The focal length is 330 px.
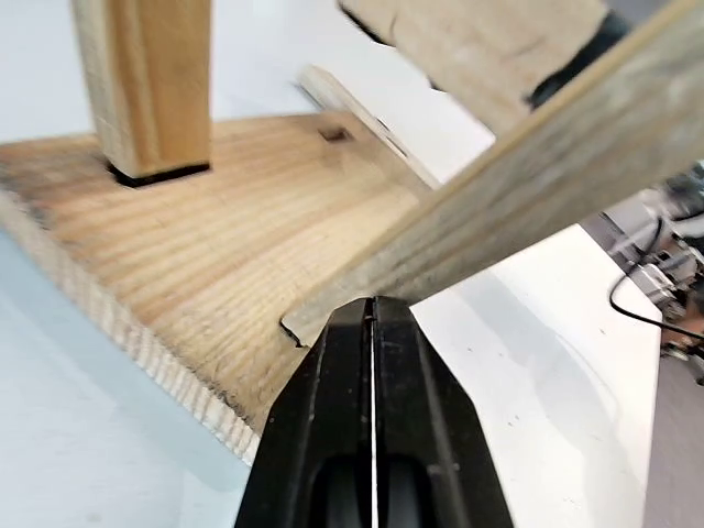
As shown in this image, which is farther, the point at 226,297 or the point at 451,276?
the point at 226,297

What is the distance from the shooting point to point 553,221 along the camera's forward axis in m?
0.068

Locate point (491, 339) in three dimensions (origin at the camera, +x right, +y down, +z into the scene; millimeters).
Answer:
(94, 39, 243)

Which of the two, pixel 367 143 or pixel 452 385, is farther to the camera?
pixel 367 143

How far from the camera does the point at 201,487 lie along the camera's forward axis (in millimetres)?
111

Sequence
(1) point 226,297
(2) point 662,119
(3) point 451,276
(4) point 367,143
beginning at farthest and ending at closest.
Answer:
(4) point 367,143, (1) point 226,297, (3) point 451,276, (2) point 662,119

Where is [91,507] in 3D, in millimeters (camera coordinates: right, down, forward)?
(-78, 64, 94)

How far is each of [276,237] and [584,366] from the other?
288 mm

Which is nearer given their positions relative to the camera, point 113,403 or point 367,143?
point 113,403

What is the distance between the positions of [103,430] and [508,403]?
8.09 inches

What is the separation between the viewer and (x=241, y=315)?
0.384 ft

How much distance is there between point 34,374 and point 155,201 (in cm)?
6.9

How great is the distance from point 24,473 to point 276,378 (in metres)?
0.073

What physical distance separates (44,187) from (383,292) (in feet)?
0.396

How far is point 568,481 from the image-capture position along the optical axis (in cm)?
19.6

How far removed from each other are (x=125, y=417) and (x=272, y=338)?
5.4cm

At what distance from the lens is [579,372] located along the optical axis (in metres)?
0.282

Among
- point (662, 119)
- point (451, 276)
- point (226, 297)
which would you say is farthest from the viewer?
point (226, 297)

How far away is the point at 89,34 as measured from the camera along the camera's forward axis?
0.318ft

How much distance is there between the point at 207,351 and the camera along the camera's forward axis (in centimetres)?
10.5

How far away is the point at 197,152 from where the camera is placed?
0.141 m

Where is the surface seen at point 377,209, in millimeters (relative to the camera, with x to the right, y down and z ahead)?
(10, -48, 211)

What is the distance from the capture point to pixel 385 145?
0.280 m
